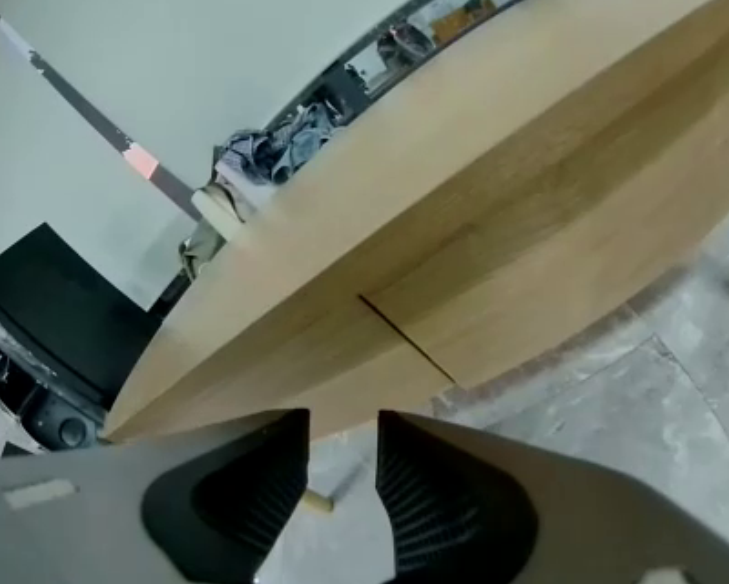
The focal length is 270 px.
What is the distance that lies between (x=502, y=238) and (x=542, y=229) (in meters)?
0.02

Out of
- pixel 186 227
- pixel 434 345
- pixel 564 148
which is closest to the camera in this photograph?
pixel 564 148

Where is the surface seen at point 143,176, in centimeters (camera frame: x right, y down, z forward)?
(-95.7, -49.7, 92.7)

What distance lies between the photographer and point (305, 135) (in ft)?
2.59

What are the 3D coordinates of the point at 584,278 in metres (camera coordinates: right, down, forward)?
(0.105, -0.005, 0.114)

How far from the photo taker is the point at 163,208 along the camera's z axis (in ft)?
3.40

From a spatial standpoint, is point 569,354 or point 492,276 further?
point 569,354

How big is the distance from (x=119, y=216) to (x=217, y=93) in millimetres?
779

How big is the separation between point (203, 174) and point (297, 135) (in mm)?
520

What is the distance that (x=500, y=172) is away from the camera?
7.2 centimetres

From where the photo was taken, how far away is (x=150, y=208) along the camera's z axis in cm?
102.2

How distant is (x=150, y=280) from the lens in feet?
4.11

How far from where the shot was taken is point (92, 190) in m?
0.92

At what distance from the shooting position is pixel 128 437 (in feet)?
0.64

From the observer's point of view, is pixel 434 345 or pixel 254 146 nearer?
pixel 434 345

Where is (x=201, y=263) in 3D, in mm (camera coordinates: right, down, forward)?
(-631, -105, 961)

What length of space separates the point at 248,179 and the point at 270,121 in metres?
0.35

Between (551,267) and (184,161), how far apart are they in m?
1.31

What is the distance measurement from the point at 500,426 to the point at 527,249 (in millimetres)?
428

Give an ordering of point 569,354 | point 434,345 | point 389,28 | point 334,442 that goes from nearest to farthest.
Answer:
point 434,345 < point 569,354 < point 334,442 < point 389,28

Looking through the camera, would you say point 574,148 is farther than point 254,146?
No

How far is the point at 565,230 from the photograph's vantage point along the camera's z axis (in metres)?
0.09

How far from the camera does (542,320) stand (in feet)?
0.42
